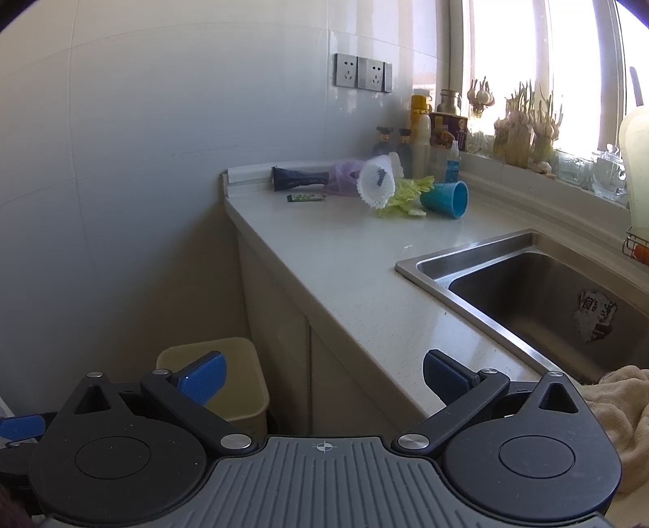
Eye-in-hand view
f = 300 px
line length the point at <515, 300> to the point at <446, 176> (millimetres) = 392
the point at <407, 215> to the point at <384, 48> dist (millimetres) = 540
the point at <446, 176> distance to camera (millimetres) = 725
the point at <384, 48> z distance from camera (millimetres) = 639
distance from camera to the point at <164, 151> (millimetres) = 535
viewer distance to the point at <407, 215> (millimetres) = 511
